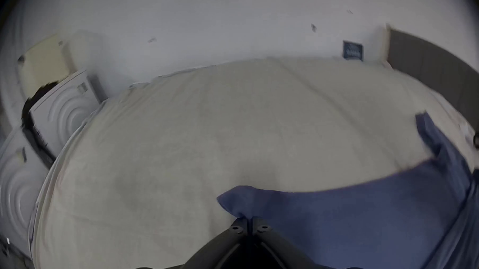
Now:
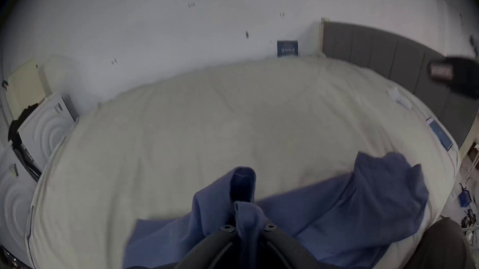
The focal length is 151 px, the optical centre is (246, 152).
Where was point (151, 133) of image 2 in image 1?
[232, 156]
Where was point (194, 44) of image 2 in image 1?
[252, 30]
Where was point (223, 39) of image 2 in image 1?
[286, 29]
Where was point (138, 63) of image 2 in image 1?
[181, 45]
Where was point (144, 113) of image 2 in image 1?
[202, 110]
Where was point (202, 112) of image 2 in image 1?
[318, 128]
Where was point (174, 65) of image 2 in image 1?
[225, 51]
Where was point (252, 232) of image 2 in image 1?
on the gripper
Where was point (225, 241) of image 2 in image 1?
on the gripper
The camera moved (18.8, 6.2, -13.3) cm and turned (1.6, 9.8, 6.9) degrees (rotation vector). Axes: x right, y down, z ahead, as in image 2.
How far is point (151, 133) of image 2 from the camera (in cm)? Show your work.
In image 1: (232, 156)
Lens distortion: too large to triangulate
Estimated depth ≈ 33.5 cm
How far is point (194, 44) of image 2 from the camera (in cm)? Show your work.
In image 1: (252, 30)
Lens distortion: too large to triangulate
Estimated depth ≈ 81.7 cm
